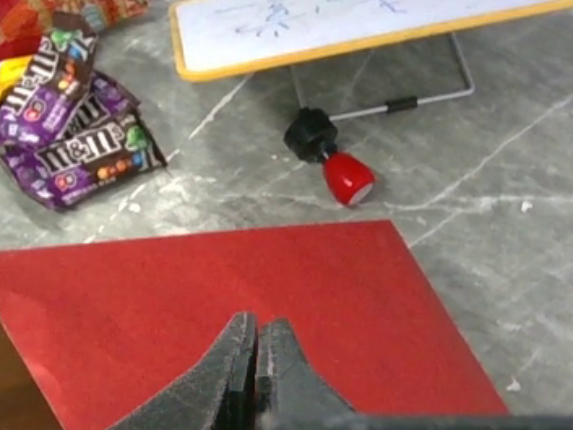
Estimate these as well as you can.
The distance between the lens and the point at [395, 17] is 445 millimetres.
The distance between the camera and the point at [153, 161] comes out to 525 millimetres.
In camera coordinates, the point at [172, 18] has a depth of 535 millimetres.
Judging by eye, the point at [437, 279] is 489 millimetres from the camera.
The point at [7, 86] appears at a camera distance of 519 millimetres.
